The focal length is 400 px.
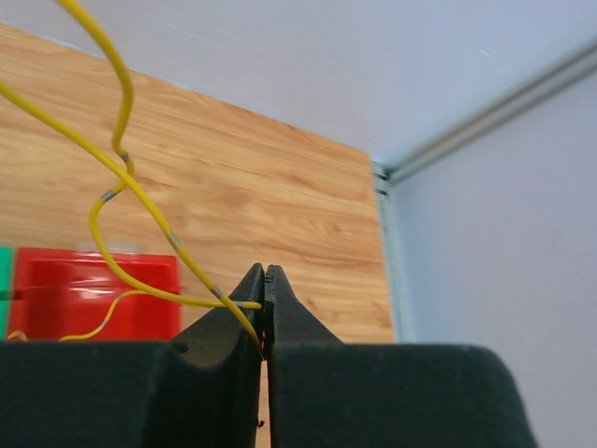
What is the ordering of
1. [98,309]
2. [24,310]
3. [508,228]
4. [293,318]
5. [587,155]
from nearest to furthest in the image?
[293,318] → [24,310] → [98,309] → [587,155] → [508,228]

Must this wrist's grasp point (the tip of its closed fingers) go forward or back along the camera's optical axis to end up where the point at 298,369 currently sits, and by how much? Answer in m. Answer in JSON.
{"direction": "back", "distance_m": 0.116}

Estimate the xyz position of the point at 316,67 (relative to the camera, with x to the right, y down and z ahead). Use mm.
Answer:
(22, -193, 493)

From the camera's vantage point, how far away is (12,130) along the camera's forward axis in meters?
0.373

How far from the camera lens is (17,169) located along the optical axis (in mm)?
364

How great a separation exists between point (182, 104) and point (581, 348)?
0.546m

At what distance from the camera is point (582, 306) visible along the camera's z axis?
18.11 inches

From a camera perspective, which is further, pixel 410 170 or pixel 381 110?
pixel 410 170

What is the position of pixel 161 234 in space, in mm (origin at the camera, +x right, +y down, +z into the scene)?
(-146, 11, 423)

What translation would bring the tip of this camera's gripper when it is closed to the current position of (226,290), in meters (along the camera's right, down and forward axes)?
(-0.069, 0.055, 0.296)

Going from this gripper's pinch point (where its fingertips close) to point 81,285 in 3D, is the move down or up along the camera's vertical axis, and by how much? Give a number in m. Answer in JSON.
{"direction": "down", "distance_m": 0.034}

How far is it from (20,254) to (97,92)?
235 millimetres

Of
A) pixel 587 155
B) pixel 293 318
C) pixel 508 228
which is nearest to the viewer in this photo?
pixel 293 318

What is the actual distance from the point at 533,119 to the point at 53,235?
0.586 meters

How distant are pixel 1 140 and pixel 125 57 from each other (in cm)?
16.7

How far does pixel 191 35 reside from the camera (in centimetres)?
43.6

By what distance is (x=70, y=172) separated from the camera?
0.391 metres

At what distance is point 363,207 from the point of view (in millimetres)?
622

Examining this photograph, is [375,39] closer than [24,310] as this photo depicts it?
No

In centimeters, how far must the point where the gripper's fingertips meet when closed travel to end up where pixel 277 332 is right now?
6.5

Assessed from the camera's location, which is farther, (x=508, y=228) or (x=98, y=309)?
(x=508, y=228)

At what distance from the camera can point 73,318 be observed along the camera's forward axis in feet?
1.103

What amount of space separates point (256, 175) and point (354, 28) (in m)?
0.209

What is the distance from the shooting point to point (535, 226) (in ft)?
1.688

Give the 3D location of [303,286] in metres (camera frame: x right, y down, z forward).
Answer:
(0.006, 0.078, 0.504)

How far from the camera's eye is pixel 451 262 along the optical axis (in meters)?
0.608

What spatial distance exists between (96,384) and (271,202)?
0.494m
